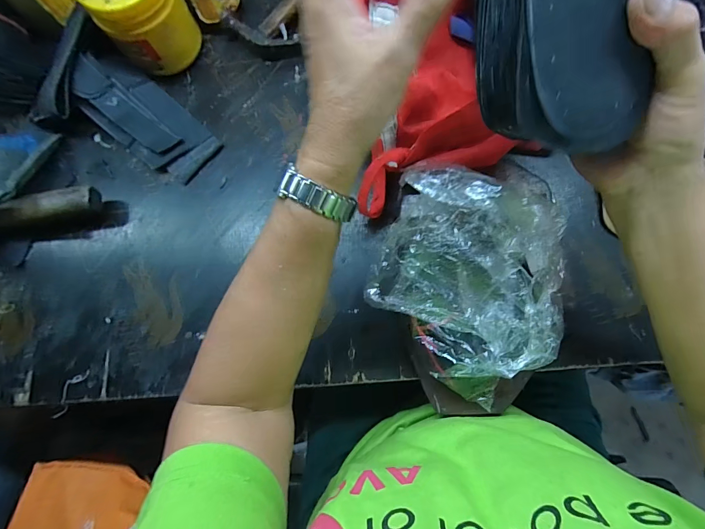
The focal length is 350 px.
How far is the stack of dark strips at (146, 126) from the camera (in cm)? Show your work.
Endpoints: (76, 62), (201, 168)
True span ≈ 19.9 cm
Apparent span = √((201 - 76)² + (168 - 62)²) = 164 px
Depth = focal length × true span / apparent span = 350 × 19.9 / 164 = 42.5 cm
